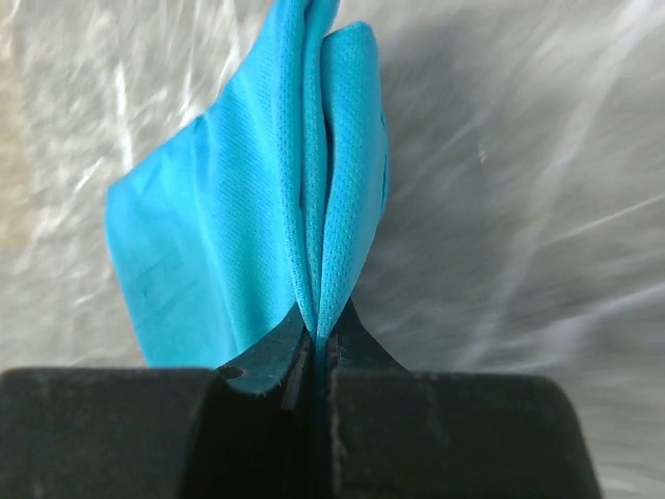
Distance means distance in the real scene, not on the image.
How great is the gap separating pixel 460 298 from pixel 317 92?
0.111 metres

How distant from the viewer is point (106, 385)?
3.3 cm

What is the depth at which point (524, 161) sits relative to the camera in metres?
0.158

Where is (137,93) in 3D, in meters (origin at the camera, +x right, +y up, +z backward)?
(-0.128, 0.097, -0.255)

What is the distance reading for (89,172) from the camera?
11.48 inches

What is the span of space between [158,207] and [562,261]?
201 mm

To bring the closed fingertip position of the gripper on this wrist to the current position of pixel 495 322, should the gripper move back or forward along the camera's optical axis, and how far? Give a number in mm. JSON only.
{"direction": "forward", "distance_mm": 23}

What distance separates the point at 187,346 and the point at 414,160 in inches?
6.26

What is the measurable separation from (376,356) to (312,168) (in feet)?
0.165

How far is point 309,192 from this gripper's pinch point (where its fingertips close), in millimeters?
54

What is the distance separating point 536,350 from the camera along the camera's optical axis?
166 millimetres

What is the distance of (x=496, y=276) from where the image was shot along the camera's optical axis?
169mm

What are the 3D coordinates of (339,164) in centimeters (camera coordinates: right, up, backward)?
(0.0, 2.1, -10.6)

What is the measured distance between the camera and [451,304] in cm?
18.0

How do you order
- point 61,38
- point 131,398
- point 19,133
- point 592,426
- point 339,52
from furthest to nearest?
point 19,133
point 61,38
point 592,426
point 339,52
point 131,398

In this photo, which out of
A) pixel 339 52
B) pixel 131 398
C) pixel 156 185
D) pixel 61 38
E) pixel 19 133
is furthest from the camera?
pixel 19 133

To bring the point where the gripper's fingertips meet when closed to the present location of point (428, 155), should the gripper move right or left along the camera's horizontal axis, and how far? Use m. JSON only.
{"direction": "right", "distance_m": 0.043}

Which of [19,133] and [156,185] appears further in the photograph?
[19,133]

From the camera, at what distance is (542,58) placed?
14.9cm

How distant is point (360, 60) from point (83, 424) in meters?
0.106

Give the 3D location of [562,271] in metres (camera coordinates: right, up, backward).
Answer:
(0.086, -0.009, -0.157)

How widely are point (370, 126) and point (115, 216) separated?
20.0 cm

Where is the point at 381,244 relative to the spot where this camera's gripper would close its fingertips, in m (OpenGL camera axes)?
(0.024, 0.020, -0.042)

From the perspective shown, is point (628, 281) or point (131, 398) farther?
point (628, 281)

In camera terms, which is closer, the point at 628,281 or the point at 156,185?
the point at 628,281

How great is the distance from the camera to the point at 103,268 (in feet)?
0.988

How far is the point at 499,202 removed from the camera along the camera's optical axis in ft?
0.539
